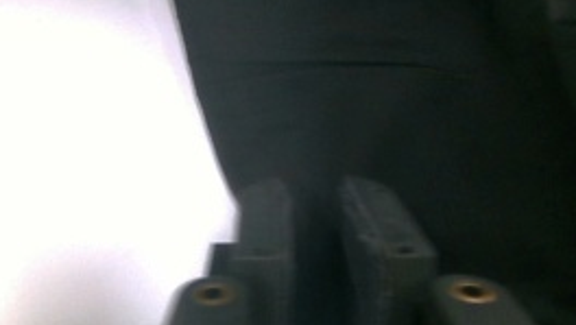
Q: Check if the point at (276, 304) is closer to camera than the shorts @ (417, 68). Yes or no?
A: Yes
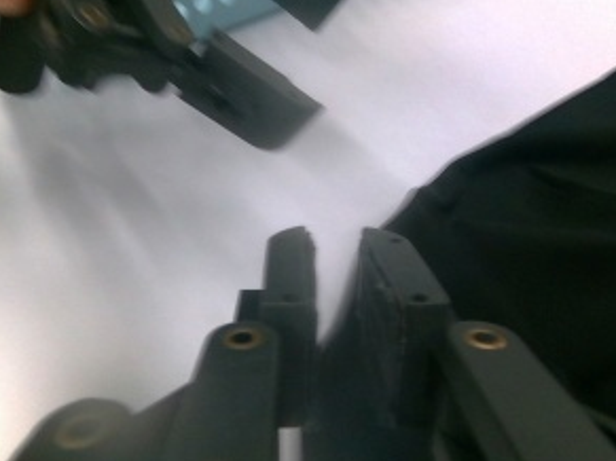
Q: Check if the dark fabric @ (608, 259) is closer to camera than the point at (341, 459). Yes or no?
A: No
